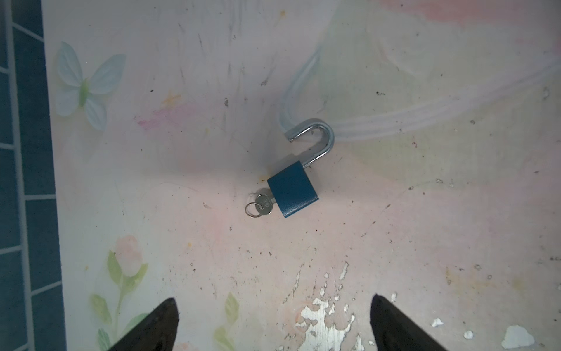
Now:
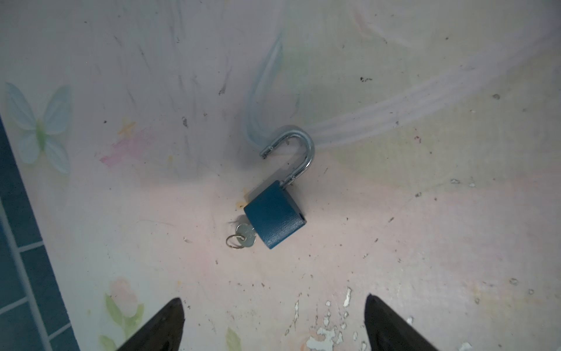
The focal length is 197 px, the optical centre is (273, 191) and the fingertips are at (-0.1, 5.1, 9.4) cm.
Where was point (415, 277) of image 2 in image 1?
[402, 257]
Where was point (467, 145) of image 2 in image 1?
[450, 154]
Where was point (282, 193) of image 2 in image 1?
[303, 171]
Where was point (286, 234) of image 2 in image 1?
[301, 205]
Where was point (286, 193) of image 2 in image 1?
[305, 173]
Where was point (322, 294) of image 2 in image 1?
[322, 266]
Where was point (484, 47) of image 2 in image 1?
[466, 85]
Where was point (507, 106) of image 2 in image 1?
[479, 129]
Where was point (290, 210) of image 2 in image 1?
[309, 185]
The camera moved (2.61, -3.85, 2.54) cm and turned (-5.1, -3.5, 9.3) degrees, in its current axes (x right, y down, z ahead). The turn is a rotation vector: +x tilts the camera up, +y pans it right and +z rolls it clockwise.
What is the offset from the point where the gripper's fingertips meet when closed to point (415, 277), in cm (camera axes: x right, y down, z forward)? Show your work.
Same point in image 1: (402, 257)
Lens distortion: small
With the camera's turn undone = (402, 257) rotated by (5.1, 3.5, -9.3) degrees = (425, 218)
Parallax in y = 218 - 277 = -59 px
Pixels from centre = 218 - 191 = 27 px
Depth = (focal length × move down - pixels from centre × move ahead) / parallax = (197 × (-3.85) - 27 × 2.54) / (-59) = (-758.45 - 68.58) / (-59) = -827.03 / (-59) = 14.0 cm
Right of the camera ≈ 10.2 cm
Down from the camera ≈ 5.7 cm
Offset = (right, down, depth) - fingertips = (10.2, 5.7, 14.0) - (-0.1, 5.1, 9.4) = (10.3, 0.6, 4.6) cm
Between the fingers? no
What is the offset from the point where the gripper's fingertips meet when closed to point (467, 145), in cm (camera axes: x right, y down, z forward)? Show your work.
Same point in image 1: (450, 154)
Lens distortion: small
With the camera's turn undone = (450, 154) rotated by (5.1, 3.5, -9.3) degrees = (468, 101)
Parallax in y = 101 - 145 = -44 px
Pixels from centre = 101 - 191 = -90 px
Depth = (focal length × move down - pixels from centre × move ahead) / parallax = (197 × (-3.85) - (-90) × 2.54) / (-44) = (-758.45 - (-228.6)) / (-44) = -529.85 / (-44) = 12.0 cm
Right of the camera = (x - centre x) × depth / focal length = (467 - 273) × 12.0 / 197 = 11.8 cm
Down from the camera = (y - centre y) × depth / focal length = (145 - 191) × 12.0 / 197 = -2.8 cm
Offset = (right, down, depth) - fingertips = (11.8, -2.8, 12.0) - (-0.1, 5.1, 9.4) = (11.9, -7.9, 2.6) cm
Between the fingers? no
